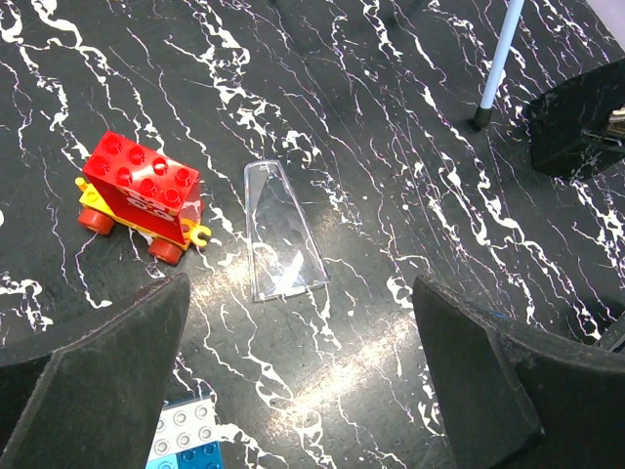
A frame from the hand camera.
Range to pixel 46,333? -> That's 8.7 cm.
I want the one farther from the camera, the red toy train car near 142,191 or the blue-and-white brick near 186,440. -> The blue-and-white brick is further.
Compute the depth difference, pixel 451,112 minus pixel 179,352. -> 14.6 cm behind.
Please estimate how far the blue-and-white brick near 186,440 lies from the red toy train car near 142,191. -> It comes to 18.8 cm.
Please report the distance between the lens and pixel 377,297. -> 39.5 cm or so.
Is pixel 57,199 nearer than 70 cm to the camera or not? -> Yep
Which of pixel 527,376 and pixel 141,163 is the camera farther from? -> Pixel 141,163 is farther.
